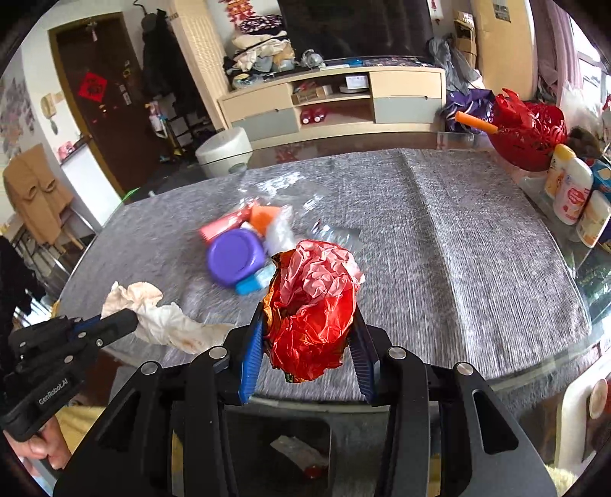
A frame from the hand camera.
By my estimate, the spot at pixel (393, 123) is 1.27 m from the camera.
The difference in camera distance, the spot at pixel (228, 106) minus the spot at pixel (171, 278), is 1.01 m.
In the real scene, the spot at pixel (393, 123) and the spot at pixel (228, 106) are separated by 1.10 m, point to point.
The camera's distance to the spot at pixel (359, 128) comes out to 1.35 m.
Going straight from the spot at pixel (171, 278) to the spot at pixel (115, 177) covers 1.97 m.
The depth of the spot at pixel (332, 175) is 0.38 m.
Between the spot at pixel (115, 177) and the spot at pixel (328, 385), the object deeper in the scene is the spot at pixel (115, 177).
